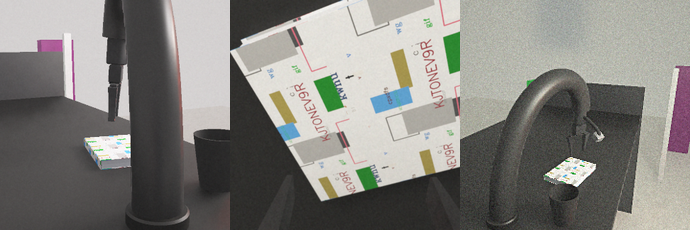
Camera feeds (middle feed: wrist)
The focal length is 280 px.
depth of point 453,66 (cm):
15.6
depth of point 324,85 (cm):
16.3
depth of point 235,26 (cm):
16.4
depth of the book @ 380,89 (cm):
16.4
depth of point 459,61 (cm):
15.5
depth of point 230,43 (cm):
17.0
